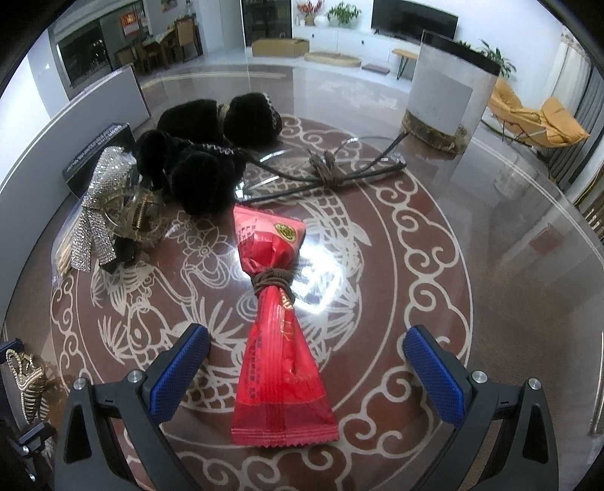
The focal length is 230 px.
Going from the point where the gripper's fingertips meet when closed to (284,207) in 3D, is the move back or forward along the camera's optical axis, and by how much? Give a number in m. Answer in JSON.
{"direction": "forward", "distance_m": 0.023}

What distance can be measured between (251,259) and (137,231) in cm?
8.5

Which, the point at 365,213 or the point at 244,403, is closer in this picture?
the point at 244,403

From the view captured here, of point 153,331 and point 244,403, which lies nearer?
point 244,403

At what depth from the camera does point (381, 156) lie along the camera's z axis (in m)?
0.160

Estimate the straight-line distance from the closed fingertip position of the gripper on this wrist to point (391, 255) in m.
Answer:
0.065

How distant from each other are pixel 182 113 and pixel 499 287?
0.912 feet

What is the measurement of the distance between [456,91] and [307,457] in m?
0.288

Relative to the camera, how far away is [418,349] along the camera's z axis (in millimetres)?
91

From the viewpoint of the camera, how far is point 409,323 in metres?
0.116

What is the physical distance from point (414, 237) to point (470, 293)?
0.180 ft

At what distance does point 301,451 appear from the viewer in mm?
86

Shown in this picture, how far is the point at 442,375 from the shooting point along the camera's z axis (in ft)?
0.224

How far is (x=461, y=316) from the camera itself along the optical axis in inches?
4.57

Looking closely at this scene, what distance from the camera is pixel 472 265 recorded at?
0.132 metres

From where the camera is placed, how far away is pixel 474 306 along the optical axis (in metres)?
0.119

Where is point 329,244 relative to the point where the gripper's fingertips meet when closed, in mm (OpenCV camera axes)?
(13, -46, 10)

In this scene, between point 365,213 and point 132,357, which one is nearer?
point 132,357

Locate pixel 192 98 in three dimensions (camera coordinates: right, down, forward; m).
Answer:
(-0.178, -0.254, 0.269)

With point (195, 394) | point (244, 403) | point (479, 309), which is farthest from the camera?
point (479, 309)

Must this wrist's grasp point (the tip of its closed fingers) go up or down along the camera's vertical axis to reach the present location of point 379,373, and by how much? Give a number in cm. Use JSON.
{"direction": "down", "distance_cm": 2.2}

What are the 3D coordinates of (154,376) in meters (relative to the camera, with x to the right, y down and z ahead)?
(-0.055, 0.042, 0.064)

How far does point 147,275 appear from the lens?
12.9 cm

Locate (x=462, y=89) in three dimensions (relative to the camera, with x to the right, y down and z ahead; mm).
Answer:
(141, -152, 129)

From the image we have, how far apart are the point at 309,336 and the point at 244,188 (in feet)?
0.355

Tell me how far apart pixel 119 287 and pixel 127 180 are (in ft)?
0.241

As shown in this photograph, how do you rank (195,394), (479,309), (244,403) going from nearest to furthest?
(244,403) < (195,394) < (479,309)
